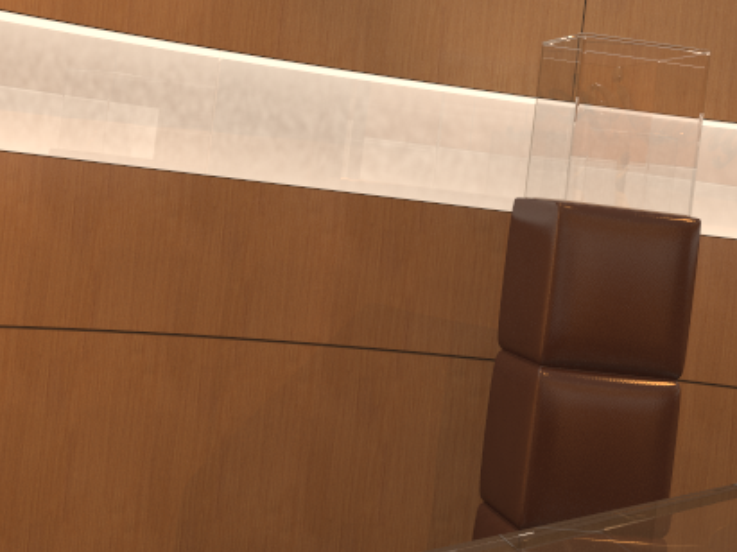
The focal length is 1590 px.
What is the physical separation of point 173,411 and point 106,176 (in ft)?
2.60

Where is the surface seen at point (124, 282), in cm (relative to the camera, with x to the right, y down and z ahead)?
(-76, 2, 494)

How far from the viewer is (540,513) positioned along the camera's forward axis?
15.4 ft

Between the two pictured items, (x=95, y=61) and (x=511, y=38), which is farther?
(x=511, y=38)

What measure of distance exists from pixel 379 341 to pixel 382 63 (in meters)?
0.94

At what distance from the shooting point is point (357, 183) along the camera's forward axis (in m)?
5.32

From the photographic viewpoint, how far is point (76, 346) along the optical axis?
16.0 feet

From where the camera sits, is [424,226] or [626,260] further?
[424,226]

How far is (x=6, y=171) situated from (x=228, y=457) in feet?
4.04

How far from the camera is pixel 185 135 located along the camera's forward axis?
501 cm

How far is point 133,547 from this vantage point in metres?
5.07

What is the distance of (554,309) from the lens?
15.3 ft

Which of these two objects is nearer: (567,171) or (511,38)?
(567,171)

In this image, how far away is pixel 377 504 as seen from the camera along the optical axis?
215 inches

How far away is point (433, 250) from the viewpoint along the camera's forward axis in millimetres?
5433

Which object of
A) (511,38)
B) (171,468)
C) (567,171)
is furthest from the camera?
(511,38)

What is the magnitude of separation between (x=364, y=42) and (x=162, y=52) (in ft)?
2.39

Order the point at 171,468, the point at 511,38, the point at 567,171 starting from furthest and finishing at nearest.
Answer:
the point at 511,38 > the point at 171,468 > the point at 567,171

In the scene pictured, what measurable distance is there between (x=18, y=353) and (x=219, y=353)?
27.5 inches

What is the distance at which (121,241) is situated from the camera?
4916 mm

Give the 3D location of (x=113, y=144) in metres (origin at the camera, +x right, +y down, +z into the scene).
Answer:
(-0.78, -0.41, 4.87)

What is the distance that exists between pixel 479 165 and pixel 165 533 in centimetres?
162

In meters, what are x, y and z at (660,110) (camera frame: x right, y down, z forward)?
(0.87, -0.49, 4.72)
